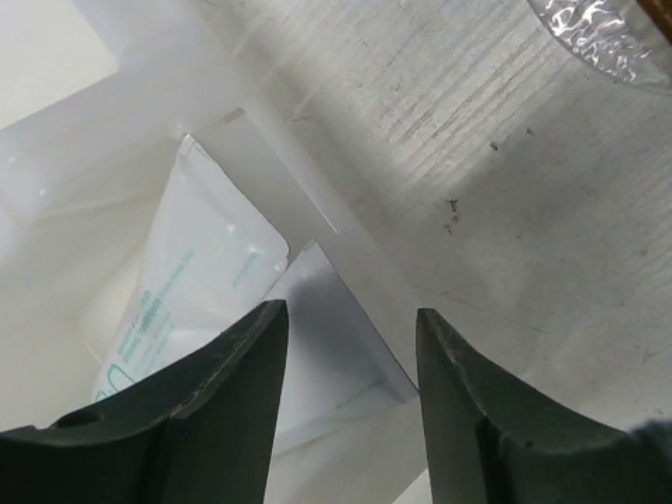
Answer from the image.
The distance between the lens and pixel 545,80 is 15.7 centimetres.
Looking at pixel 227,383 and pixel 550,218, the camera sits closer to pixel 227,383.
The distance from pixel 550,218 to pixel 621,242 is 2.2 centimetres.
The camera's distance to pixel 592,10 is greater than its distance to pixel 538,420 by 7.2 centimetres.
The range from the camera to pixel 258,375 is 11.5 centimetres.
